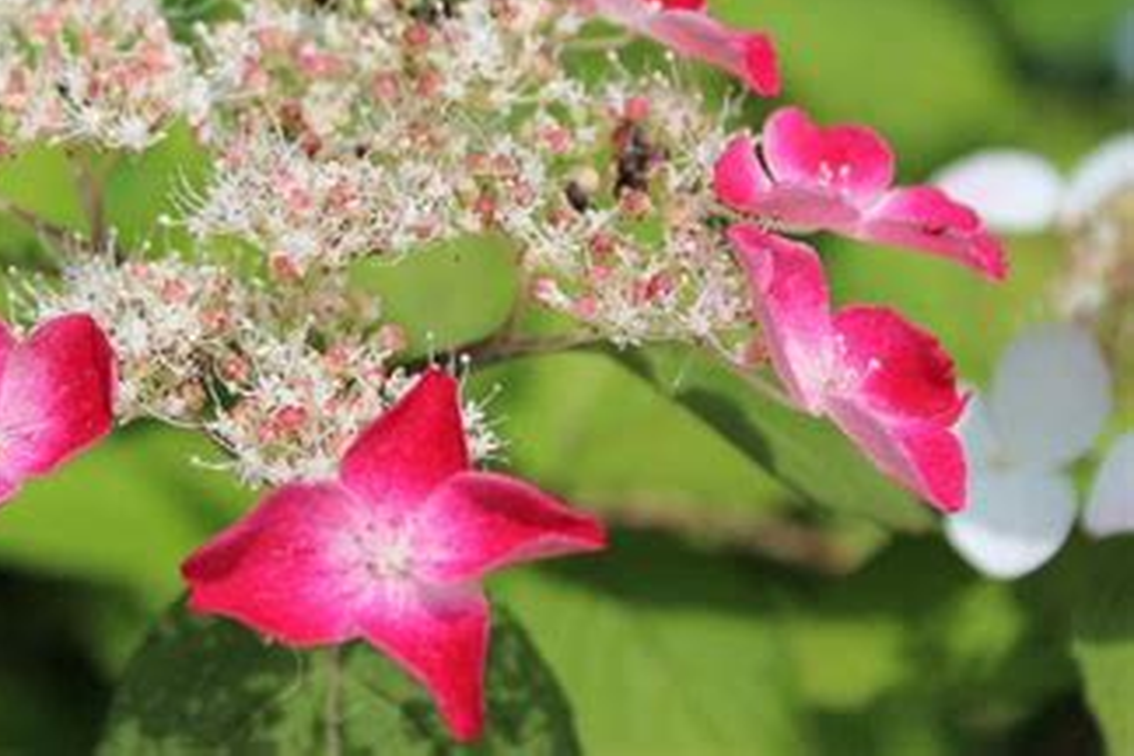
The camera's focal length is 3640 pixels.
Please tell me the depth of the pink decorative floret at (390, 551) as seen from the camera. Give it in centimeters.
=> The camera is 24.7 cm from the pink decorative floret at (390, 551).
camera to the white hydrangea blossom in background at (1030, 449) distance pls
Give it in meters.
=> 0.319 m or so.
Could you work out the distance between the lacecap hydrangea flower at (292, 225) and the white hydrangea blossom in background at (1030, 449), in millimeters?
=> approx 87 mm
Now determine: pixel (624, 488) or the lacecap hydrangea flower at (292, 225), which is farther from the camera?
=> Probably pixel (624, 488).
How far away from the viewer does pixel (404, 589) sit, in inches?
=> 9.7 in, roughly.
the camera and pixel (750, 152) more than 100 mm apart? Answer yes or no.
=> yes
